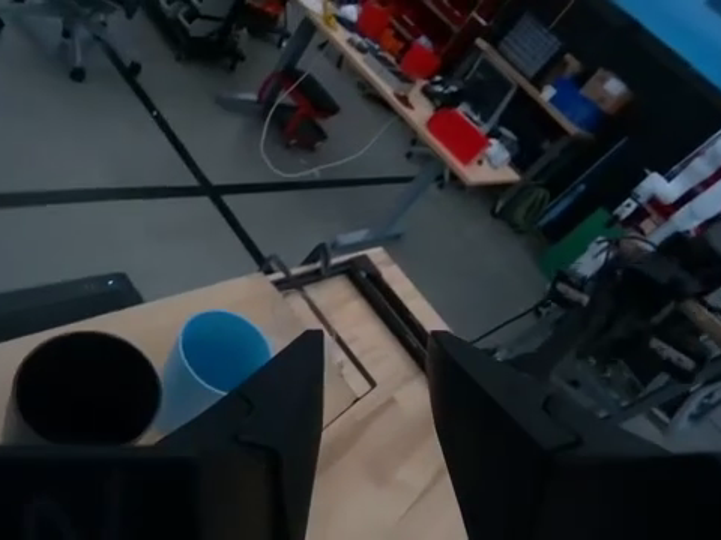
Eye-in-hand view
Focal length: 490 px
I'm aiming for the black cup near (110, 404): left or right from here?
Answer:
The black cup near (110, 404)? left.
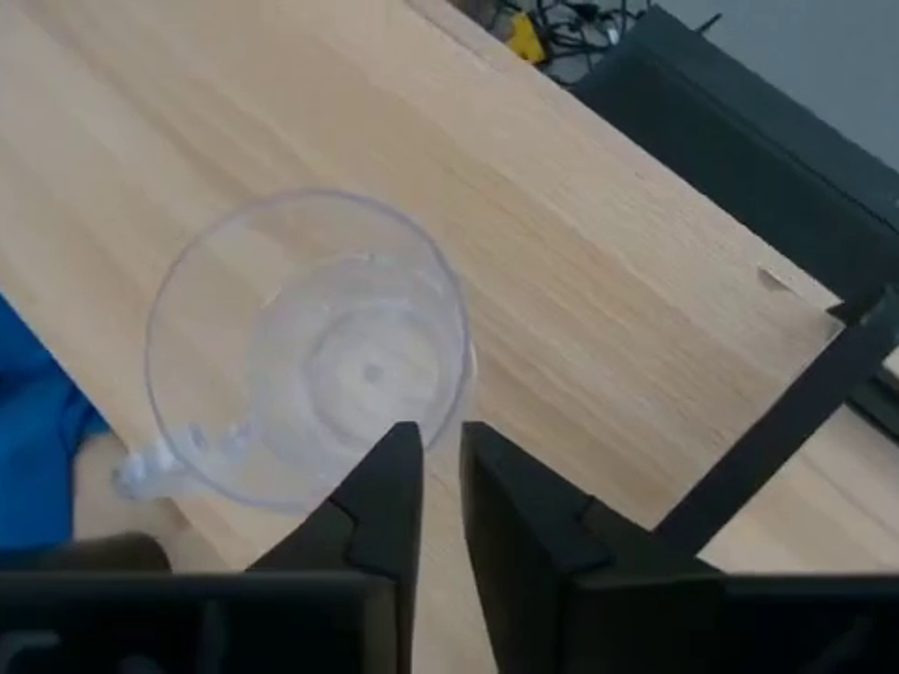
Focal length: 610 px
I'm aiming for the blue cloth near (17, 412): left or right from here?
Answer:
The blue cloth near (17, 412)? left.
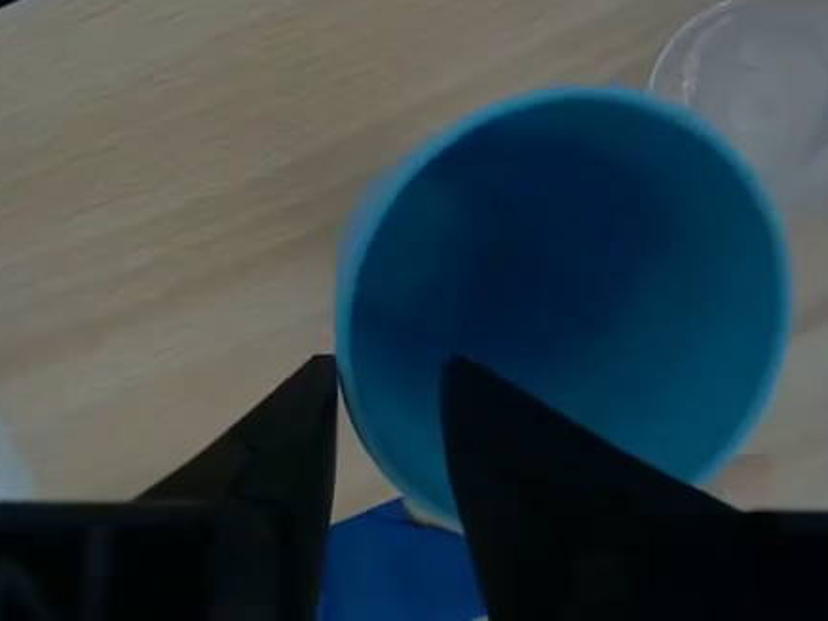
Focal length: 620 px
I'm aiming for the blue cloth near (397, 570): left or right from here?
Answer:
The blue cloth near (397, 570)? right.
